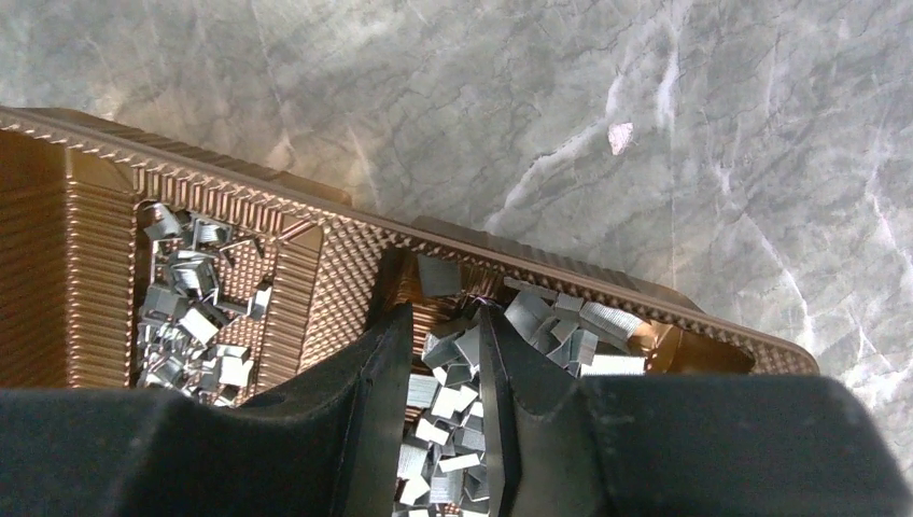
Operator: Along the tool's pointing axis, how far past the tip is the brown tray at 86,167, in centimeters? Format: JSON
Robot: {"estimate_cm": 3.1}
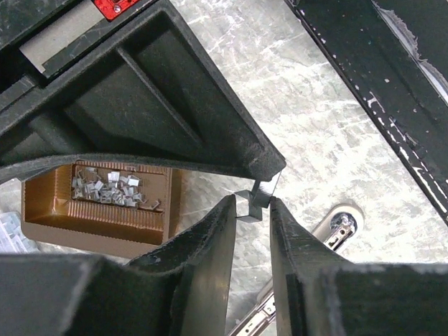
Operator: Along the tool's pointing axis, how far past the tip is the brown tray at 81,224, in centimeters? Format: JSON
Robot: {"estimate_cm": 9.9}
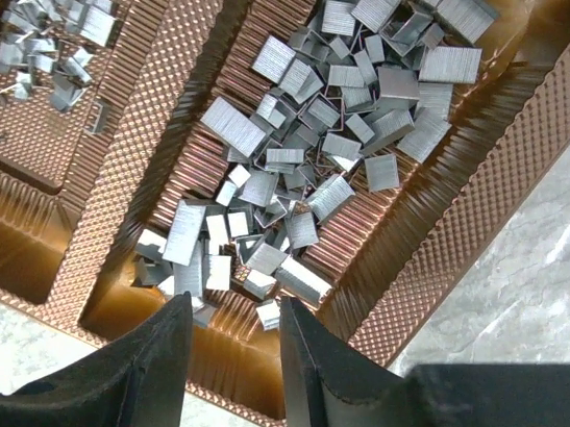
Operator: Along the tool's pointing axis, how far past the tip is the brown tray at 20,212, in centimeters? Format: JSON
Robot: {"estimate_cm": 6.5}
